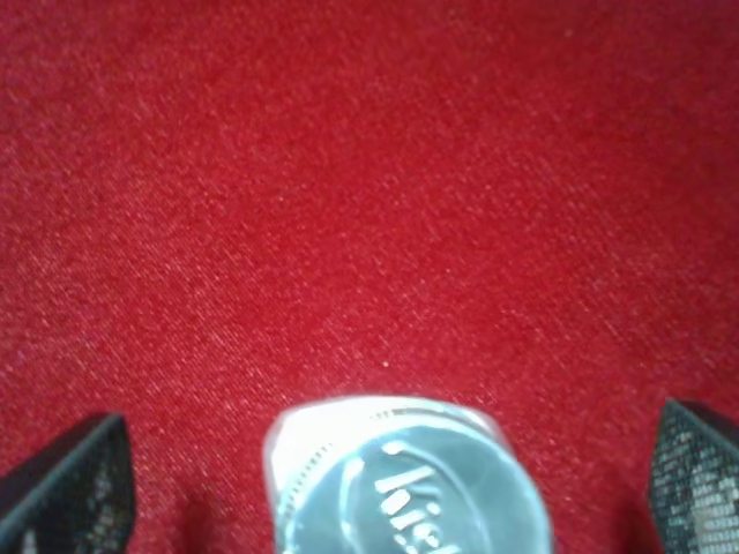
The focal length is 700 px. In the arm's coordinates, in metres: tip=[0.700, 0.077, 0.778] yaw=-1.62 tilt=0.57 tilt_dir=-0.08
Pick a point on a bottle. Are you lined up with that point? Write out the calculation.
Bottle: at (398, 478)
Spot straight below the gripper: (386, 453)
Error right in the picture ≈ -0.002 m
Error up in the picture ≈ 0.000 m
Picture right, in the arm's axes = (cos(yaw), sin(yaw)) = (cos(-1.62), sin(-1.62)) = (-0.049, -0.999)
Picture up, in the arm's axes = (-sin(yaw), cos(yaw)) = (0.999, -0.049)
Move = error right × picture right + error up × picture up = -0.002 × (-0.049, -0.999) + 0.000 × (0.999, -0.049) = (0.000, 0.002) m
New position = tip + move = (0.700, 0.077) + (0.000, 0.002) = (0.700, 0.079) m
Distance to move = √(0.000² + 0.002²) = 0.002 m
Lined up (within 0.02 m)? 0.002 < 0.02, so yes
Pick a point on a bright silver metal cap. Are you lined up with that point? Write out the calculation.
Bright silver metal cap: at (427, 508)
Spot straight below the gripper: (386, 453)
Error right in the picture ≈ 0.001 m
Error up in the picture ≈ -0.003 m
Picture right, in the arm's axes = (cos(yaw), sin(yaw)) = (cos(-1.62), sin(-1.62)) = (-0.049, -0.999)
Picture up, in the arm's axes = (-sin(yaw), cos(yaw)) = (0.999, -0.049)
Move = error right × picture right + error up × picture up = 0.001 × (-0.049, -0.999) + (-0.003) × (0.999, -0.049) = (-0.003, -0.001) m
New position = tip + move = (0.700, 0.077) + (-0.003, -0.001) = (0.697, 0.076) m
Distance to move = √((-0.003)² + (-0.001)²) = 0.003 m
Lined up (within 0.02 m)? 0.003 < 0.02, so yes
